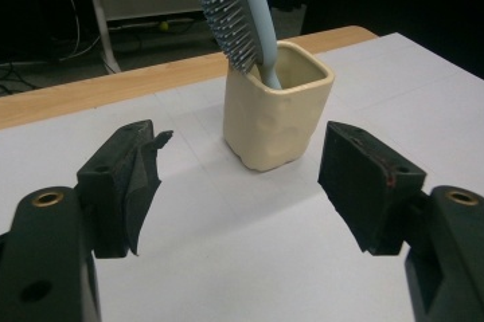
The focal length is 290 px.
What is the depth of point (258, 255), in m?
0.258
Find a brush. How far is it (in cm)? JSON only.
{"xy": [239, 19], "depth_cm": 21.7}
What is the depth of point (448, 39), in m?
0.767
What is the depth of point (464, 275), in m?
0.052
